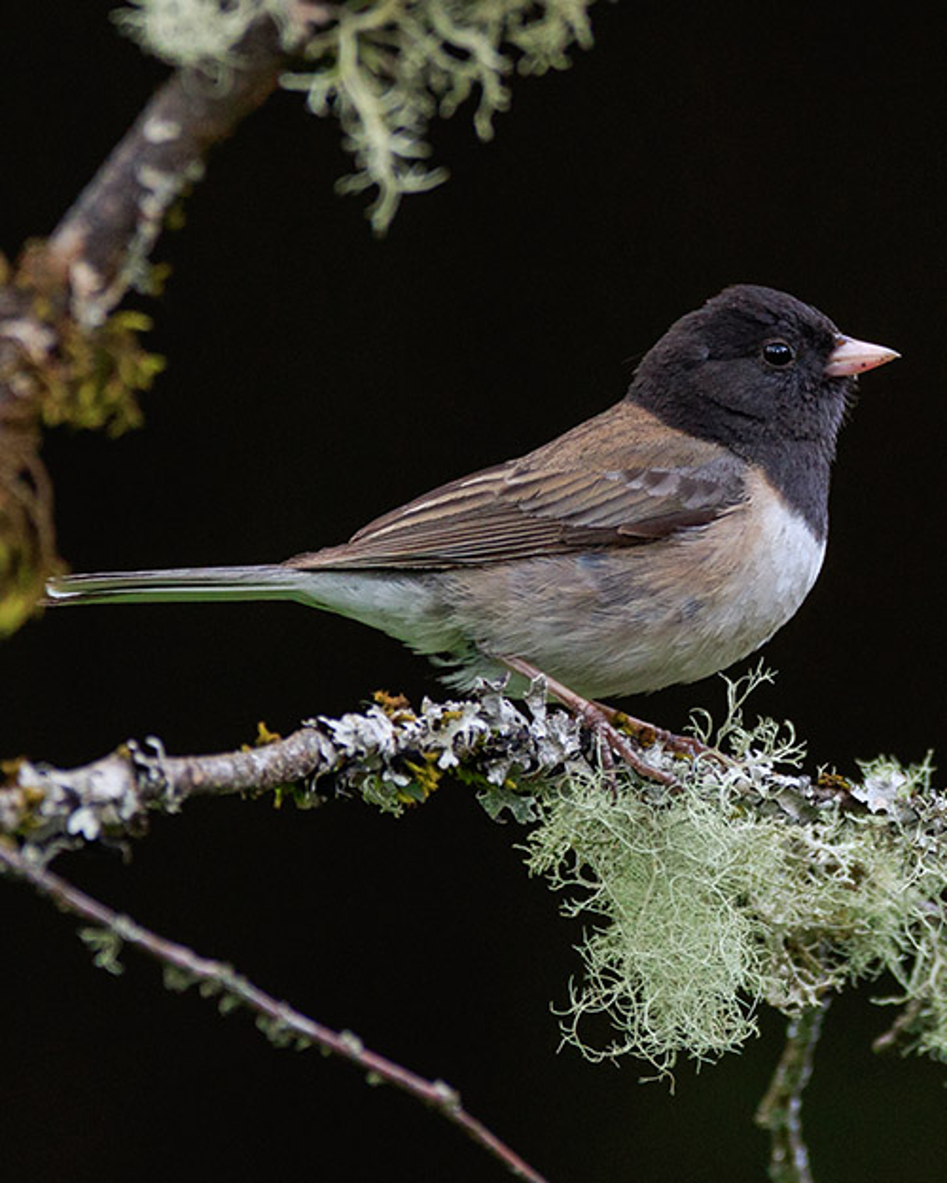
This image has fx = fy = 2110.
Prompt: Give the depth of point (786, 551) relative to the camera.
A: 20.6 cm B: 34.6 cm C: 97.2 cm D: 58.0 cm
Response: B: 34.6 cm

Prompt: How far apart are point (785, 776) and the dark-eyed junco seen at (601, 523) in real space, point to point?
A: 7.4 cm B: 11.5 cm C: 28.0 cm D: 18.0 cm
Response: A: 7.4 cm

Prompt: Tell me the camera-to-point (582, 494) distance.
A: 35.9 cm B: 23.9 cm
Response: A: 35.9 cm

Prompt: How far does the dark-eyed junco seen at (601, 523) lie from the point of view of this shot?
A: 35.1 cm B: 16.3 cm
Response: A: 35.1 cm

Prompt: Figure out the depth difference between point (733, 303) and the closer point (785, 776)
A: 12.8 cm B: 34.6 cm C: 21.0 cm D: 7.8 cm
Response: D: 7.8 cm

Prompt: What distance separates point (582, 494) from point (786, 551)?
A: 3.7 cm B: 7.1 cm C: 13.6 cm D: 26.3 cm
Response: A: 3.7 cm

